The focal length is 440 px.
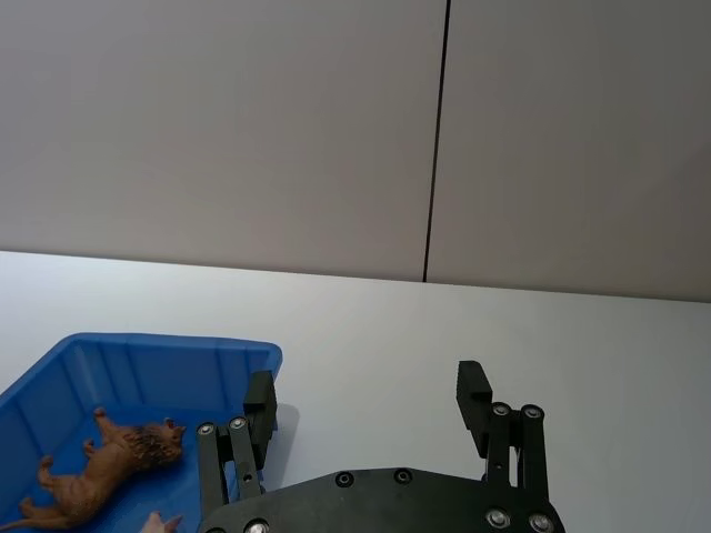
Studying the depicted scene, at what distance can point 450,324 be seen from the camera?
49.7 cm

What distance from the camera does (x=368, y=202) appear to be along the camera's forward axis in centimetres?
54.9

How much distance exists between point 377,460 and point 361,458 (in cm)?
1.2

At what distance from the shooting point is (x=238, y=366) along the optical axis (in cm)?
34.7

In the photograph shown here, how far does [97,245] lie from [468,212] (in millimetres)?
525

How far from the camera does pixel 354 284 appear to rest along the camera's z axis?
572 millimetres

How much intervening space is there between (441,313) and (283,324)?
183 mm

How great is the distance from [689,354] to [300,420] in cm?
40.3

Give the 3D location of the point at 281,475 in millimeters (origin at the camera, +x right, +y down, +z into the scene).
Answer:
(-54, 156, 324)

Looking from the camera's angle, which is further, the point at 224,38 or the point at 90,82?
the point at 90,82

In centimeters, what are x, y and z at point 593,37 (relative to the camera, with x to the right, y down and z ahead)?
(23.8, -22.9, 43.0)

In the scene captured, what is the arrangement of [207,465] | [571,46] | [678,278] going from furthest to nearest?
[678,278]
[571,46]
[207,465]

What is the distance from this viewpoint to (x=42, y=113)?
21.74 inches

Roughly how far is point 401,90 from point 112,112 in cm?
35.8

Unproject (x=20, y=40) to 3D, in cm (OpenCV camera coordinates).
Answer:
(-39.4, -26.8, 51.4)

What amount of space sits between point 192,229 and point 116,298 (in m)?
0.132

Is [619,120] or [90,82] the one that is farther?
[90,82]

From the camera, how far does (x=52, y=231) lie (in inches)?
24.98

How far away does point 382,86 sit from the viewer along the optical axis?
1.586 feet

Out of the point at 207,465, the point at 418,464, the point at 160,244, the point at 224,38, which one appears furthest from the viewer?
the point at 160,244

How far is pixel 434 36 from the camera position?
45.4cm

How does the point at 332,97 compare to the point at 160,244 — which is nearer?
the point at 332,97

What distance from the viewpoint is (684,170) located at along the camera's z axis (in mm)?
471
